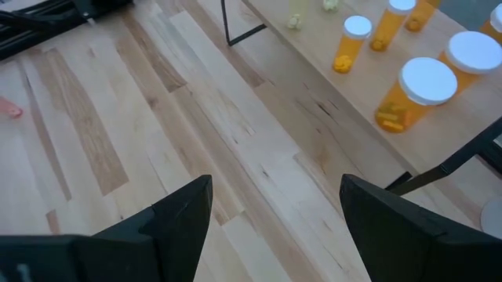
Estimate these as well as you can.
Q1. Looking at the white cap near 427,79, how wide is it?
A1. Roughly 4.5 cm

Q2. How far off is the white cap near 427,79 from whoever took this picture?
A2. Roughly 21.2 cm

